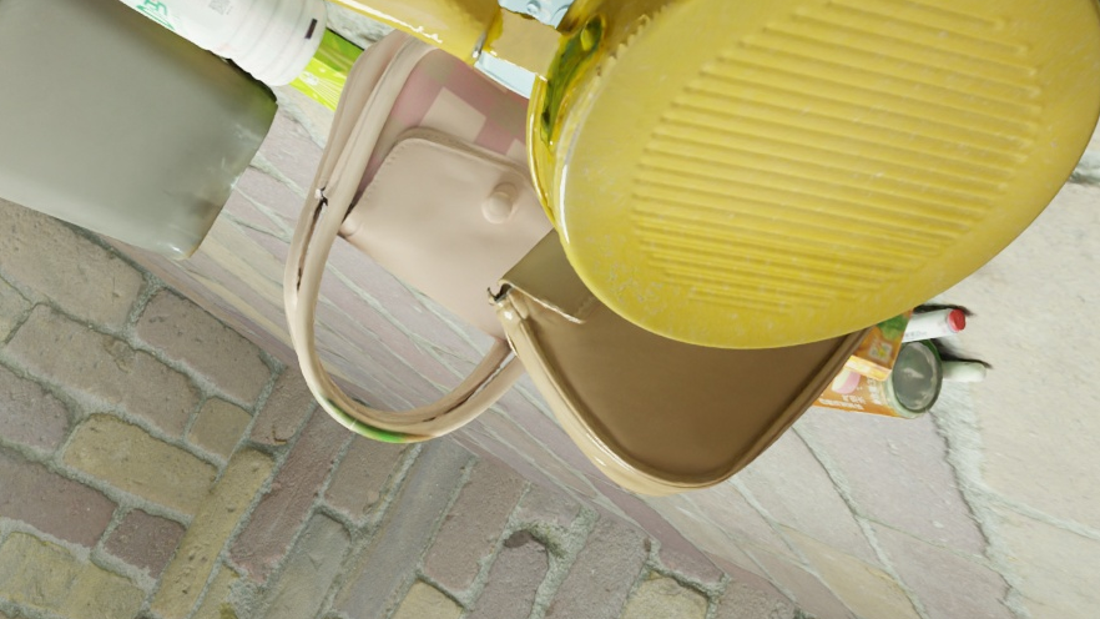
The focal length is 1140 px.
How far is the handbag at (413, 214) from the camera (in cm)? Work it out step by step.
Opposite edges: (447, 52), (376, 441)
True span ≈ 23.4 cm
Span in pixels = √((447 − 376)² + (441 − 52)²) = 395 px
Distance from the camera = focal length × true span / span in pixels = 1140 × 23.4 / 395 = 67.5 cm
